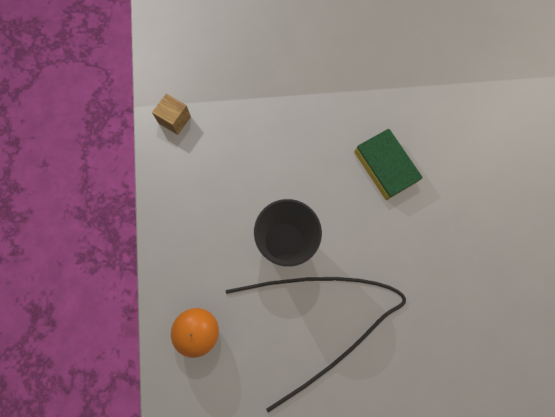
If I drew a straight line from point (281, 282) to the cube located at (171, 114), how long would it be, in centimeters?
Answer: 31.1 cm or so.
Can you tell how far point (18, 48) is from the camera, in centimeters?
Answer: Its depth is about 146.4 cm.
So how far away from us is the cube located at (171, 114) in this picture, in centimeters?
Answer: Around 57.1 cm.
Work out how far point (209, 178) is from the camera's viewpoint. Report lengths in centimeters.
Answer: Roughly 59.1 cm from the viewpoint.
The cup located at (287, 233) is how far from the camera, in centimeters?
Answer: The depth is 57.3 cm.
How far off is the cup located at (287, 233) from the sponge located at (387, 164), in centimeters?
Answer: Looks like 19.4 cm.
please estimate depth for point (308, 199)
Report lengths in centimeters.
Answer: I'd say 59.1 cm.
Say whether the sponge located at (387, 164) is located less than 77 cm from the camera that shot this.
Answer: Yes
